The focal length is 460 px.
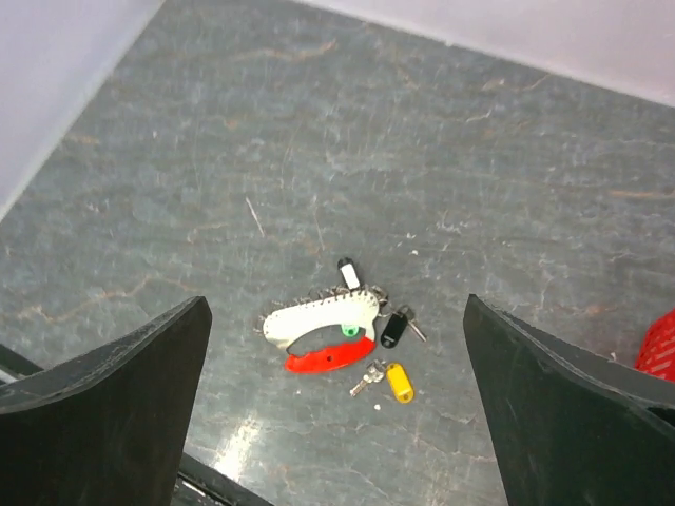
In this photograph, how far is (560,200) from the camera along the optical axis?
24.06 inches

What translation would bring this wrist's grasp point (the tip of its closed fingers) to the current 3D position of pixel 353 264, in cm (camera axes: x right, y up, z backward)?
(2.3, 0.3, -46.3)

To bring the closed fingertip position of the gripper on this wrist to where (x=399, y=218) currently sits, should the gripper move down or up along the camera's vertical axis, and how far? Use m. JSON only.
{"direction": "up", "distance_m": 0.065}

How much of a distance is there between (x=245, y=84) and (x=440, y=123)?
321mm

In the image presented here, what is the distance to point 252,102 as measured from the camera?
0.725 m

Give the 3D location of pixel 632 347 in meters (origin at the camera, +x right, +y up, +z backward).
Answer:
(0.354, -0.113, -0.536)

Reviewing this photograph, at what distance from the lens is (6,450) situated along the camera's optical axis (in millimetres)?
60

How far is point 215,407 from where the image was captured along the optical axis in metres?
0.568

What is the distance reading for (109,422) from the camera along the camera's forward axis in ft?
0.281

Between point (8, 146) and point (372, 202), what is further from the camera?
point (8, 146)

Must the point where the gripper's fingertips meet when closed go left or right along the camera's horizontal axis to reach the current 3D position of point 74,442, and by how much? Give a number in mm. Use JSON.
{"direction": "left", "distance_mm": 43}

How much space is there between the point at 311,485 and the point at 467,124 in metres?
0.530

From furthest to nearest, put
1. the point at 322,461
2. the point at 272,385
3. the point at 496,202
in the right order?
the point at 496,202 > the point at 272,385 > the point at 322,461

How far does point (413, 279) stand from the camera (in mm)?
595

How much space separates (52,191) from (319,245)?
43.9cm

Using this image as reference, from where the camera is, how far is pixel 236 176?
681 mm

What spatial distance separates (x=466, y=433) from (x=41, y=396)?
0.527 meters

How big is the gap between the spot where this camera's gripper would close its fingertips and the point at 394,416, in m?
0.435

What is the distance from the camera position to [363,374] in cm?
56.2

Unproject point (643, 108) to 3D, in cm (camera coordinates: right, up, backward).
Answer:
(44.3, 21.0, -64.6)

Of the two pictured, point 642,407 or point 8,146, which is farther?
point 8,146

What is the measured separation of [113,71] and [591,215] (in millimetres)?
795

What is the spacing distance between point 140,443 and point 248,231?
559mm

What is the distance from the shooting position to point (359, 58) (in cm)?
73.2

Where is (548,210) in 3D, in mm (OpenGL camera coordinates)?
(286, 58, -608)

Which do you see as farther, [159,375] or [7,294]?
[7,294]

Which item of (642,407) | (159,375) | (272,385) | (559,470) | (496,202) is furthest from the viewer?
(496,202)
